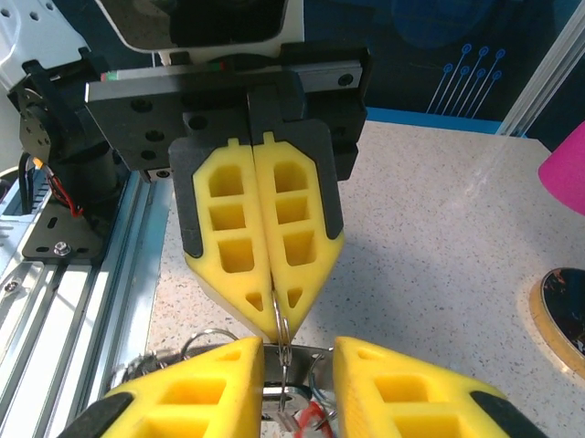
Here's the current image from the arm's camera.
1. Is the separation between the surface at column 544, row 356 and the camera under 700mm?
Yes.
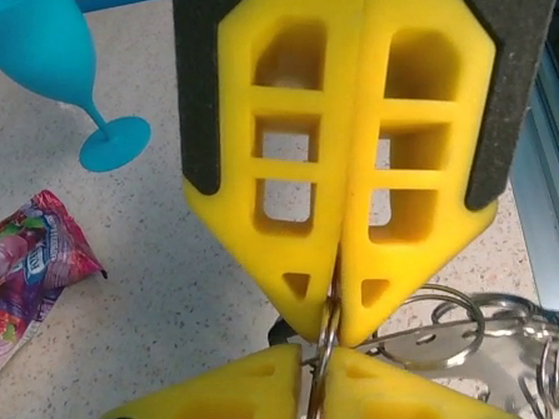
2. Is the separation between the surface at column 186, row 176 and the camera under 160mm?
Yes.
